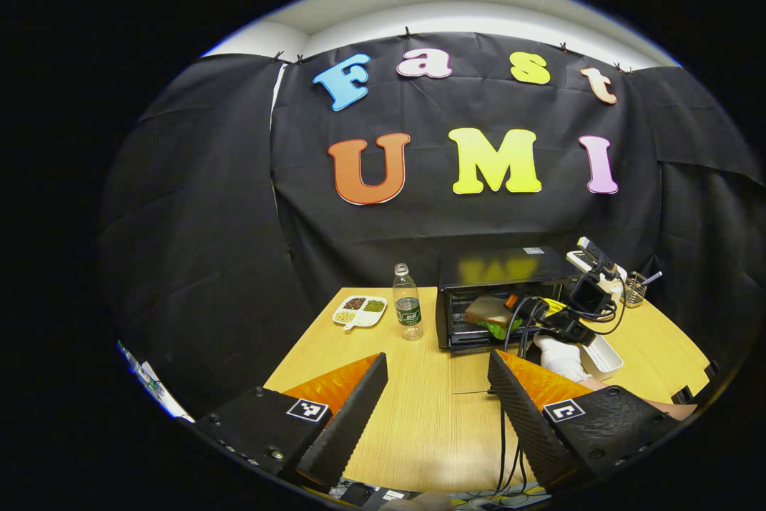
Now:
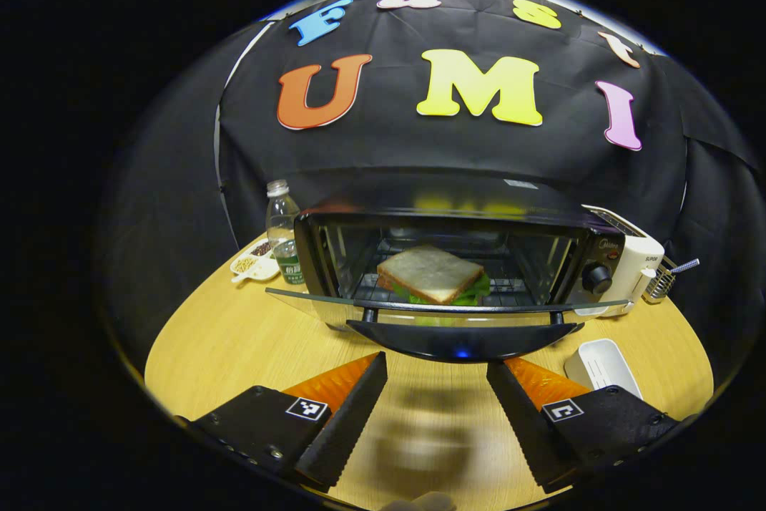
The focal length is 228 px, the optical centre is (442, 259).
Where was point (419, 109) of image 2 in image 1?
[455, 189]
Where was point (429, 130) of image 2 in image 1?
[463, 205]
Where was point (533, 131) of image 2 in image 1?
[536, 195]
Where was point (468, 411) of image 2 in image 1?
hidden
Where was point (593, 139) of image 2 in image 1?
[579, 192]
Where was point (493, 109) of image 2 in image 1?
[507, 184]
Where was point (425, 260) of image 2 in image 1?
[491, 302]
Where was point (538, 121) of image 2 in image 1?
[538, 187]
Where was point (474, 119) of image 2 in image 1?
[494, 193]
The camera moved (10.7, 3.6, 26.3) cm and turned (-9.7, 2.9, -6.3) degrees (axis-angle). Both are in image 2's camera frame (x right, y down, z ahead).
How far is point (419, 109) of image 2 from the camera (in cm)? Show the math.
Same point in image 1: (455, 189)
Lens distortion: too large to triangulate
Estimated depth ≈ 48.4 cm
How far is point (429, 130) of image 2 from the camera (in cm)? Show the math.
Same point in image 1: (463, 205)
Lens distortion: too large to triangulate
Estimated depth ≈ 51.6 cm
